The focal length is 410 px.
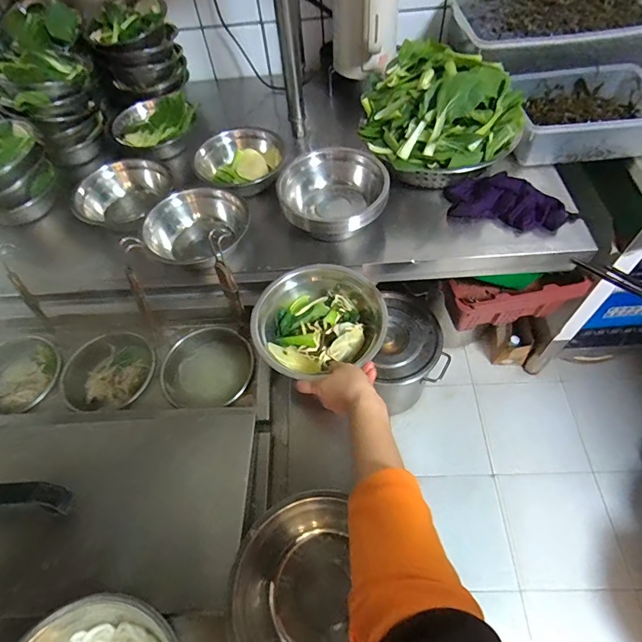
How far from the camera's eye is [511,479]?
4.040 ft

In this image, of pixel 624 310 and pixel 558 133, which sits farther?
pixel 624 310

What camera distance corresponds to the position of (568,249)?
0.685 m

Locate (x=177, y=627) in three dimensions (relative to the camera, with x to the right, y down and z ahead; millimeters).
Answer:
(-157, 333, 442)

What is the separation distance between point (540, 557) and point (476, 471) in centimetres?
26.1

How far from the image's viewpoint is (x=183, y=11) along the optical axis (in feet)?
3.233

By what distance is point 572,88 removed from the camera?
85.2 cm

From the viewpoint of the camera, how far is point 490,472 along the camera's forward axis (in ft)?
4.063

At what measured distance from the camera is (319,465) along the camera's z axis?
0.592m

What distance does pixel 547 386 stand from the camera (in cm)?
134.6

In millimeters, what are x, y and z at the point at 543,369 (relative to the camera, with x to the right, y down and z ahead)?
(747, 162, 1364)

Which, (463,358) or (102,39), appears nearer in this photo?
(102,39)

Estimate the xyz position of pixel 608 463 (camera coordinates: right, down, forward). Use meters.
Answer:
(0.870, 0.431, 1.225)

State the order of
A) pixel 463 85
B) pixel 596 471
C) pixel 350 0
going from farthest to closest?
pixel 596 471 → pixel 350 0 → pixel 463 85

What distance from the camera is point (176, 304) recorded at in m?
0.705

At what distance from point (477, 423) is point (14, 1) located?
1.651m

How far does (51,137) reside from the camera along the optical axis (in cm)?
88.8

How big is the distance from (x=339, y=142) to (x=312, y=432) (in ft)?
2.255

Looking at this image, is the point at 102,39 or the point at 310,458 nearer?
the point at 310,458

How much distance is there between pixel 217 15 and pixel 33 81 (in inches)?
18.26

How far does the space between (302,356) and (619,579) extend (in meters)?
1.124

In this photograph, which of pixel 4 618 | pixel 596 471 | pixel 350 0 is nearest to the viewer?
pixel 4 618

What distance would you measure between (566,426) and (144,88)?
5.011ft
